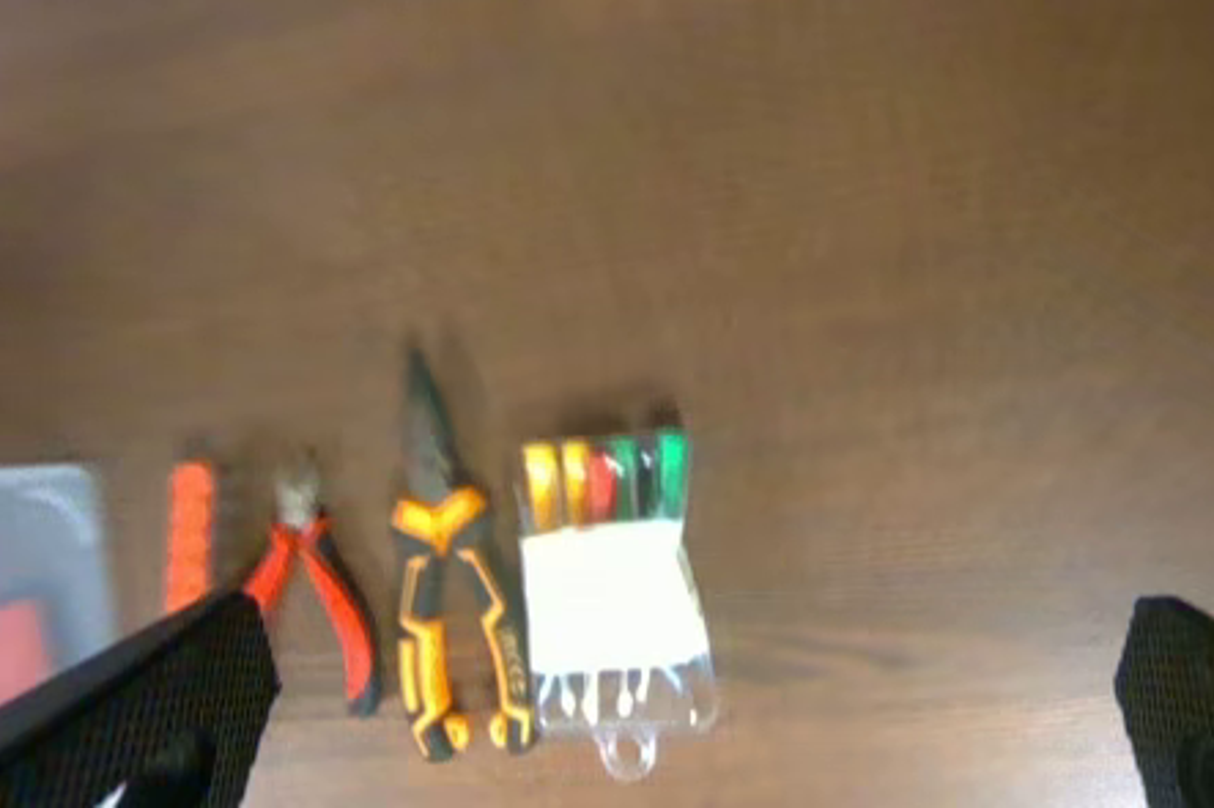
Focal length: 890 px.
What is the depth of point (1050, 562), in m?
0.33
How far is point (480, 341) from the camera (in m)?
0.37
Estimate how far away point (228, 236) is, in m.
0.40
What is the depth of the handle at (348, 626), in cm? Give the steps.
Real size ≈ 8.4 cm
Edge pixels: (316, 520), (374, 712)
Size in the image = sqrt((374 - 316)^2 + (712 - 520)^2) = 201 px
Distance = focal length * real size / size in the image = 890 * 8.4 / 201 = 37.2 cm
